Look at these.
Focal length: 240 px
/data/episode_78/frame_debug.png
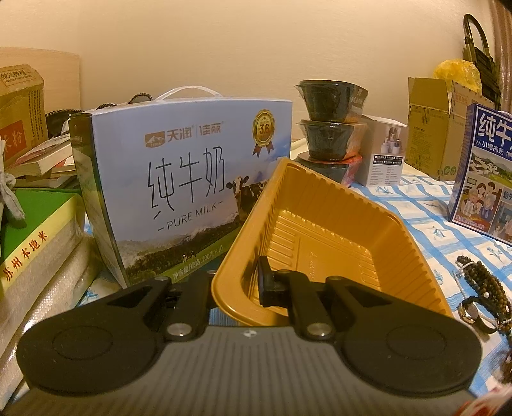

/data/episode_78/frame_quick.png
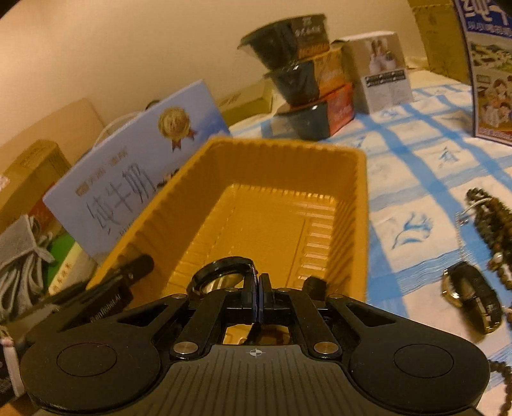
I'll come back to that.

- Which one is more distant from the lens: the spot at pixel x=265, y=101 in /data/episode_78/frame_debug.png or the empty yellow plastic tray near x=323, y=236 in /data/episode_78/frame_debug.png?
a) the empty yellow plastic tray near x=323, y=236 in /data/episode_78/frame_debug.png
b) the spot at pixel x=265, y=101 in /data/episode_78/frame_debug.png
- a
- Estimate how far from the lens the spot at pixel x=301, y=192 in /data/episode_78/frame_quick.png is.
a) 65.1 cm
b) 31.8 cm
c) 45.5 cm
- b
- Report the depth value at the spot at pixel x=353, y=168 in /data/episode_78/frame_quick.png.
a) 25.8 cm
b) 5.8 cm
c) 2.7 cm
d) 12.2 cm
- a
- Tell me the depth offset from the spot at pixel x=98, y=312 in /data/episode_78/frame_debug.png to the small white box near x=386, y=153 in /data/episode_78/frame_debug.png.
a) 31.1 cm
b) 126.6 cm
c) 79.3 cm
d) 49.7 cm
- d
